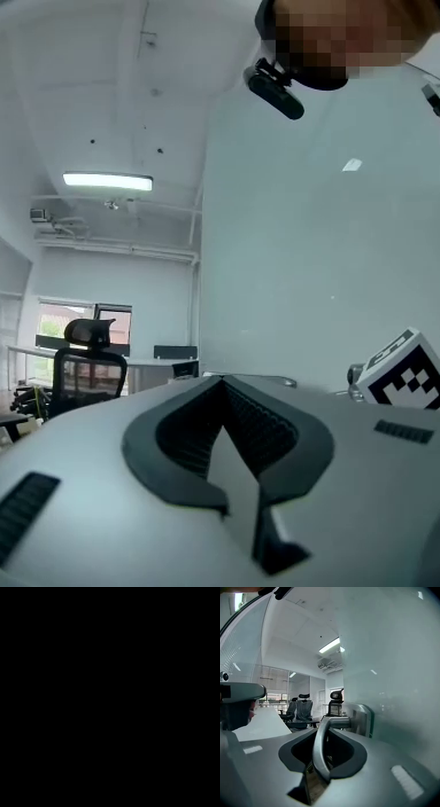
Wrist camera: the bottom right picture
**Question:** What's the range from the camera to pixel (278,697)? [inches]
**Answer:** Roughly 95.6 inches.

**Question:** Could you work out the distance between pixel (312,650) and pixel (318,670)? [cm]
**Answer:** About 128.0 centimetres apart.

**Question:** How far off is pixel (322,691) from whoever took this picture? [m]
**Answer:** Looks like 4.347 metres.

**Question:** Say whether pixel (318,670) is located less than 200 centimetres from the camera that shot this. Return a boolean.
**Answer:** false

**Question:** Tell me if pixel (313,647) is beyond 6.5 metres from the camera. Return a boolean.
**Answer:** false

